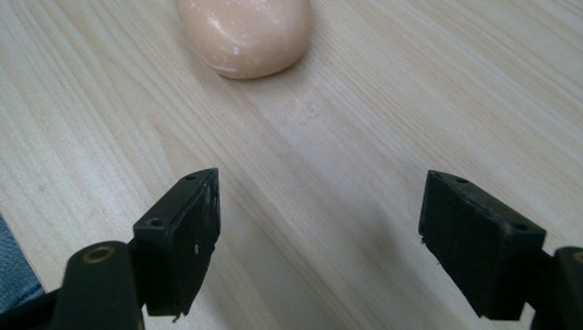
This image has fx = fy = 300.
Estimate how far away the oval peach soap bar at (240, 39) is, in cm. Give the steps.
Real size: about 5.2 cm
Opposite edges: (189, 39), (308, 39)
Apparent size = 308 - 189 = 119 px
Depth = focal length * real size / apparent size = 300 * 5.2 / 119 = 13.1 cm
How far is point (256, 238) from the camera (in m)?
0.121
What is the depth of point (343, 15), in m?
0.153
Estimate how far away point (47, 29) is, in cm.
14.7
